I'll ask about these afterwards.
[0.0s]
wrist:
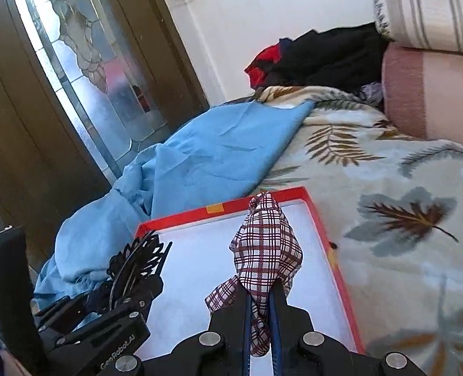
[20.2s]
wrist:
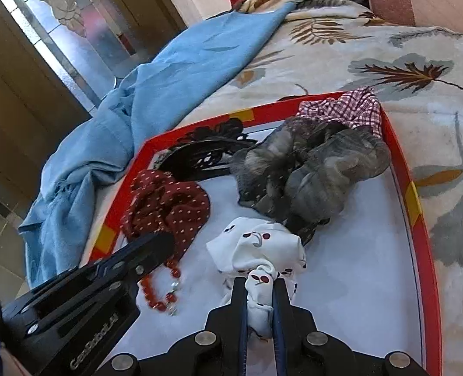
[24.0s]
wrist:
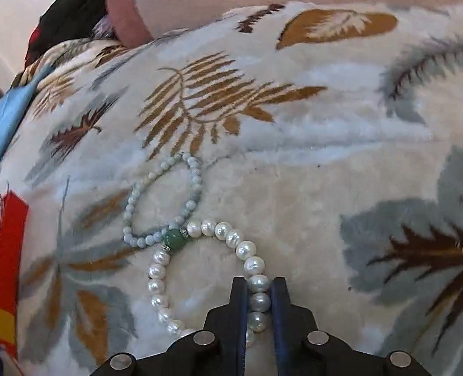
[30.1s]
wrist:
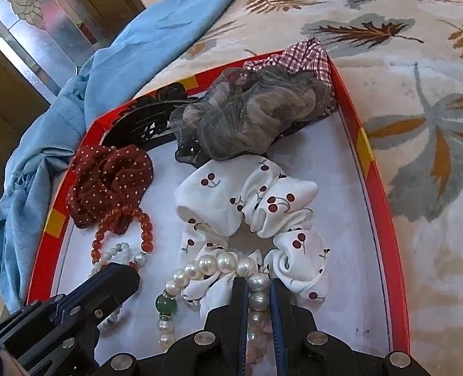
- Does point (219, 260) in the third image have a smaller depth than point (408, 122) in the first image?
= Yes
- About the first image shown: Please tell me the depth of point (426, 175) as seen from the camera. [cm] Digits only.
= 34.3
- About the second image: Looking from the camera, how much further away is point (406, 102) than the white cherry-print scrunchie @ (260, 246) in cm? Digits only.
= 9.9
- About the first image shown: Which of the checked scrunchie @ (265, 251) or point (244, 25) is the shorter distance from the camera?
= checked scrunchie @ (265, 251)
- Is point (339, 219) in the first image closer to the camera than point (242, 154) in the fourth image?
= No
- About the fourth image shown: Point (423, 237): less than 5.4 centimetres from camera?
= No
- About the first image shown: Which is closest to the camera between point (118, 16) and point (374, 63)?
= point (374, 63)
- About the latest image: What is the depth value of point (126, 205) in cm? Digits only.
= 19.1
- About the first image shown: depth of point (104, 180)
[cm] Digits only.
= 96.4
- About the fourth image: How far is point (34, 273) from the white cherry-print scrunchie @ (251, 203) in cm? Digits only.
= 20.6
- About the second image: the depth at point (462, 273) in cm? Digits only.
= 11.2
